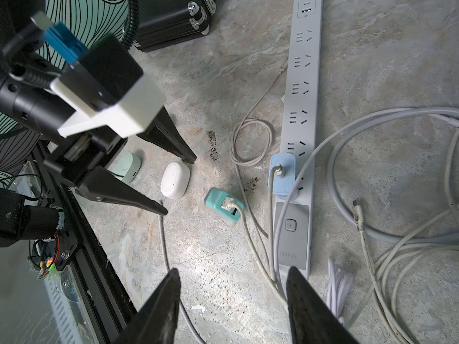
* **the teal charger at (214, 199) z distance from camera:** 0.283 m
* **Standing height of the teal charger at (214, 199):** 0.032 m
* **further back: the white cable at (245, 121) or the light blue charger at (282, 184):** the white cable
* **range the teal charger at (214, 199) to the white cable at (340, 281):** 0.174 m
